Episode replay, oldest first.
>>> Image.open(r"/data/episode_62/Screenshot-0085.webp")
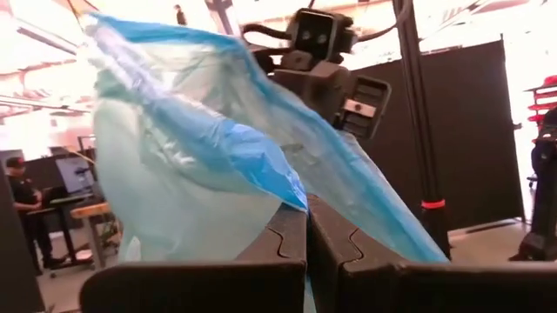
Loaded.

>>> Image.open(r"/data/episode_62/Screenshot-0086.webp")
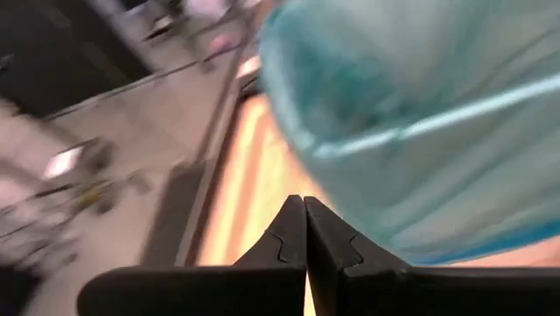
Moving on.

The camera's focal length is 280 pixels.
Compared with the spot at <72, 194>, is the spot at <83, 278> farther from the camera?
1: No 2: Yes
1: No
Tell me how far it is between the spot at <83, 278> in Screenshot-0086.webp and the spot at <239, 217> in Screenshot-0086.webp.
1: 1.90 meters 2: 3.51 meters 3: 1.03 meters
1: 1.90 meters
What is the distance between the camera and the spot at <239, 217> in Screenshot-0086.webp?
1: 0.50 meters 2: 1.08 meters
1: 0.50 meters
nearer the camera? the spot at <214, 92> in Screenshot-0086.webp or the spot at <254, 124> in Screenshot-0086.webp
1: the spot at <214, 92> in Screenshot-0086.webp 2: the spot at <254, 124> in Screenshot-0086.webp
2: the spot at <254, 124> in Screenshot-0086.webp
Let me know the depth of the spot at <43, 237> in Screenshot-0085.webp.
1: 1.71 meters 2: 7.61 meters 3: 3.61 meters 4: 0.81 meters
3: 3.61 meters
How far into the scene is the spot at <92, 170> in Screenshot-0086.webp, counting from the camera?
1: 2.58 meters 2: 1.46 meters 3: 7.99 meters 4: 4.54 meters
1: 2.58 meters
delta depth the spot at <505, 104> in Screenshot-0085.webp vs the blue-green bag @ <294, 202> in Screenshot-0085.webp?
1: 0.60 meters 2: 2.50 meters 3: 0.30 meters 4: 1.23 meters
2: 2.50 meters
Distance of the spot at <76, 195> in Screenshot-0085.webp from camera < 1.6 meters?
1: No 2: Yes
1: No
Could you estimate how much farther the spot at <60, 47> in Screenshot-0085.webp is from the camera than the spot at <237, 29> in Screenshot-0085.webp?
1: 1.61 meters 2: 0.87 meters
2: 0.87 meters
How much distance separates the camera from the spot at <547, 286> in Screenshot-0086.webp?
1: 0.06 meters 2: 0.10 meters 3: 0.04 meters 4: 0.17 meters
3: 0.04 meters
